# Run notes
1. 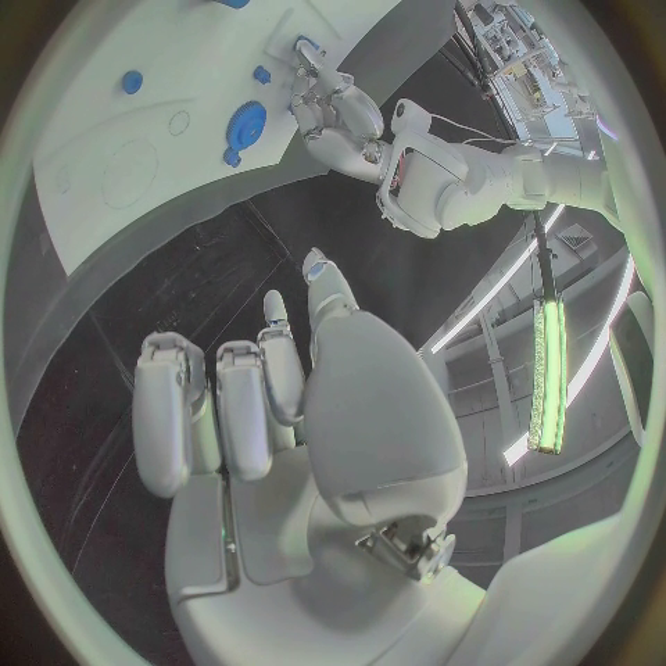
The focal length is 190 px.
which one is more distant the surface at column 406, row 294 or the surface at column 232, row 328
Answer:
surface at column 406, row 294
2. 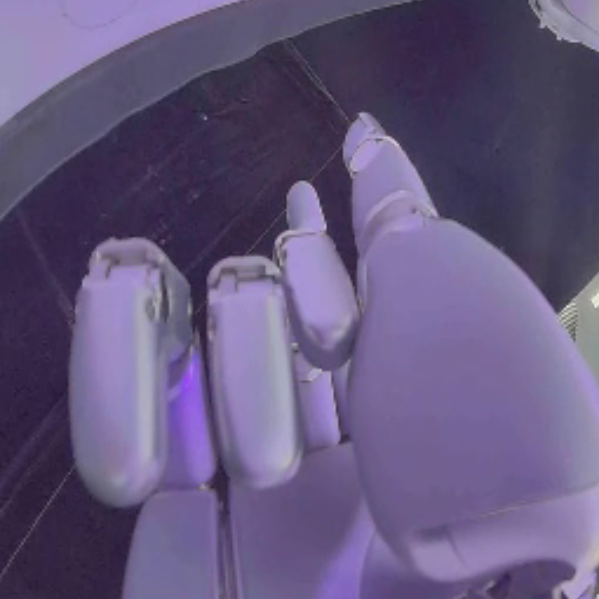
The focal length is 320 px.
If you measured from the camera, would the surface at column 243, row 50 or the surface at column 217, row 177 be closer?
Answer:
surface at column 243, row 50
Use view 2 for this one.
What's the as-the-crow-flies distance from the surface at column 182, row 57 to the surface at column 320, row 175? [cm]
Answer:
67.5
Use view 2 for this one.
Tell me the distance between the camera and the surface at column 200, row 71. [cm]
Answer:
28.5
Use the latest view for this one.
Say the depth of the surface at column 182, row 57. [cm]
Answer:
24.8
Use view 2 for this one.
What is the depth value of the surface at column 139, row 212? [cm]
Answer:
69.9
